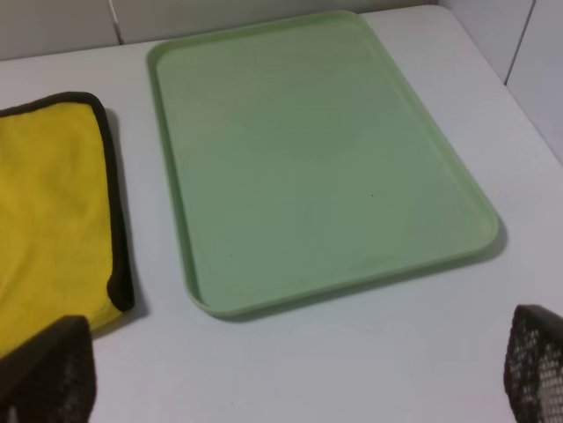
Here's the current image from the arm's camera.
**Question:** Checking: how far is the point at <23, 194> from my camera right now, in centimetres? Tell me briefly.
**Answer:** Estimated at 49.5 cm.

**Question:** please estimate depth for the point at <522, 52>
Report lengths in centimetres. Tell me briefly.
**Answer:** The point at <522, 52> sits about 54.8 cm away.

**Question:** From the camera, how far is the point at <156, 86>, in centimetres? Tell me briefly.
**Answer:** 58.9 cm, roughly.

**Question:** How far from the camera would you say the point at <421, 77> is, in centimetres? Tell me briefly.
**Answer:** 59.5 cm from the camera.

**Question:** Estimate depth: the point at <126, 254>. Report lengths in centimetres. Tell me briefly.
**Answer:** 45.1 cm from the camera.

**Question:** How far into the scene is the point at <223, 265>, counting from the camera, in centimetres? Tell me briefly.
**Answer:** 44.6 cm, roughly.

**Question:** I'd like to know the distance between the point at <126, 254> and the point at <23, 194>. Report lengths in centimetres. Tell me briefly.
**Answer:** About 12.5 cm.

